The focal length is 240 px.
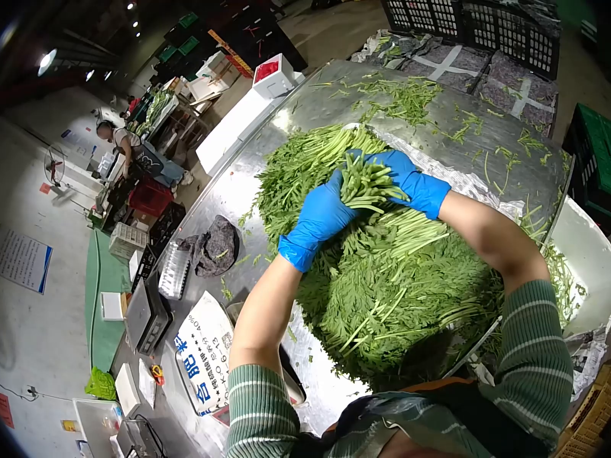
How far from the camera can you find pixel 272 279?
311 mm

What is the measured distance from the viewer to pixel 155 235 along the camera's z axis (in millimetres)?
2611

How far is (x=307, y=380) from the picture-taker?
1.655 ft

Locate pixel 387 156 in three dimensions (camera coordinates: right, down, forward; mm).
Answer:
(117, -104, 310)

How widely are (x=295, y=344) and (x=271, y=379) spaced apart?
342 millimetres

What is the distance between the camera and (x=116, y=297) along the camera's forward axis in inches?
85.85

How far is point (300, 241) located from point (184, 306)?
0.79 meters

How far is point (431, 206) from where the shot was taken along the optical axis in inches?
10.58

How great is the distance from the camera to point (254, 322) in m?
0.29

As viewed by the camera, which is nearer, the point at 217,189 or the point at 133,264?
the point at 217,189

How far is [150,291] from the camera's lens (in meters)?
0.88

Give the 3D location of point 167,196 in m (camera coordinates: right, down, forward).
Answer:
(-1.852, -0.441, 2.736)

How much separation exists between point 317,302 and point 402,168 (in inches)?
10.72

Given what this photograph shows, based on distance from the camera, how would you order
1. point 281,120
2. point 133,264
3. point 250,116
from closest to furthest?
point 281,120, point 250,116, point 133,264

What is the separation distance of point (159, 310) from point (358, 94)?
3.883ft

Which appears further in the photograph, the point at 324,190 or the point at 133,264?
the point at 133,264

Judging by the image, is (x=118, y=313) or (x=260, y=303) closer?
(x=260, y=303)

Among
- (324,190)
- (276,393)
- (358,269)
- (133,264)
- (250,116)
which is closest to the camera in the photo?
(276,393)

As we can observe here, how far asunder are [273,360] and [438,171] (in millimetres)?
534

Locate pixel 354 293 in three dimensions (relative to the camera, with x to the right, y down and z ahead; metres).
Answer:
(0.086, 0.113, 0.396)

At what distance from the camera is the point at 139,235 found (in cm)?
302.6

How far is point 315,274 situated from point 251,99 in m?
1.96

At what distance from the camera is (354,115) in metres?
0.72
